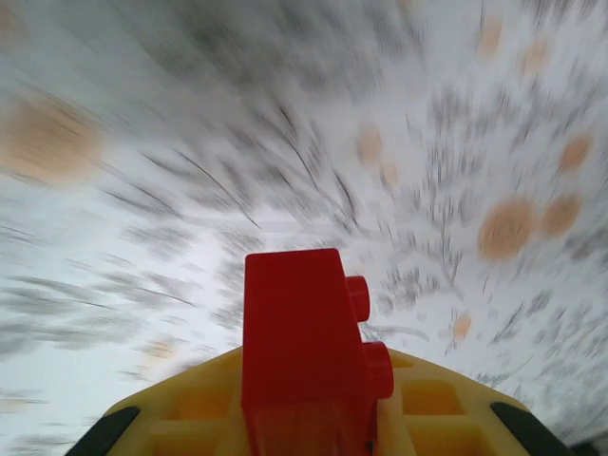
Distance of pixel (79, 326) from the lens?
~6.0 in
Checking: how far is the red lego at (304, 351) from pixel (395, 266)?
~5.5 in
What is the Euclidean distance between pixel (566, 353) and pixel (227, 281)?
~11.1 in
